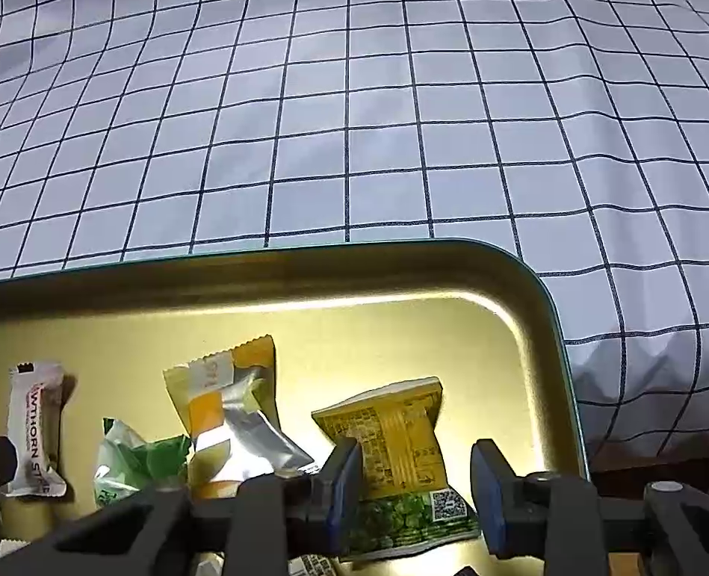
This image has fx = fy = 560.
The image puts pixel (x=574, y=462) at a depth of 18.4 cm.
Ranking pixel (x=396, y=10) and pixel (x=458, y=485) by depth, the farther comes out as pixel (x=396, y=10).
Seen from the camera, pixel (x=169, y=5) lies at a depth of 41.8 cm.
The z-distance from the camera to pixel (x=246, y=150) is 31.9 cm.
